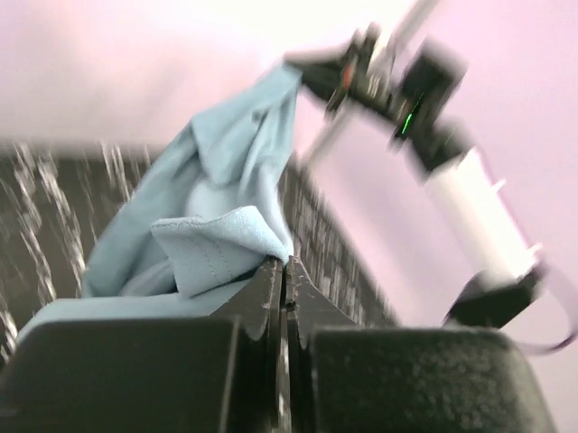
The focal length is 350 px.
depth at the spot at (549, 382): 3 centimetres
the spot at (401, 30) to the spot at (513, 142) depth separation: 15 centimetres
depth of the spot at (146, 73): 71 centimetres
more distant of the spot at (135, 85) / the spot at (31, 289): the spot at (135, 85)
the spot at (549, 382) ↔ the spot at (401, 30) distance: 109 centimetres
